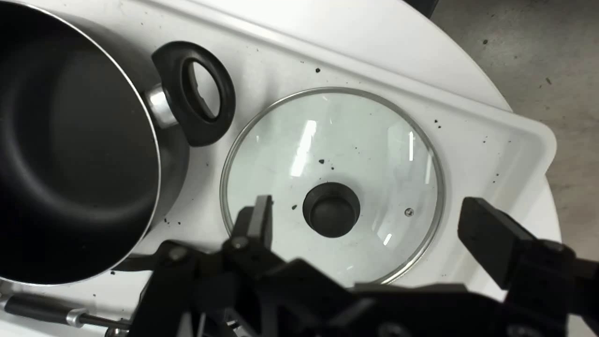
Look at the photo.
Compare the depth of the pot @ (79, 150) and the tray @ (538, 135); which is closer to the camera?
The tray.

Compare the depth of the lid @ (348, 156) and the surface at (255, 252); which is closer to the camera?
The surface at (255, 252).

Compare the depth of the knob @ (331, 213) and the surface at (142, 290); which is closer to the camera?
The knob @ (331, 213).

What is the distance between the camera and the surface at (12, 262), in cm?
~34 cm.

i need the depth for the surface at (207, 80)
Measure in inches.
~14 in.

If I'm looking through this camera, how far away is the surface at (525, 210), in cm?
~36 cm.

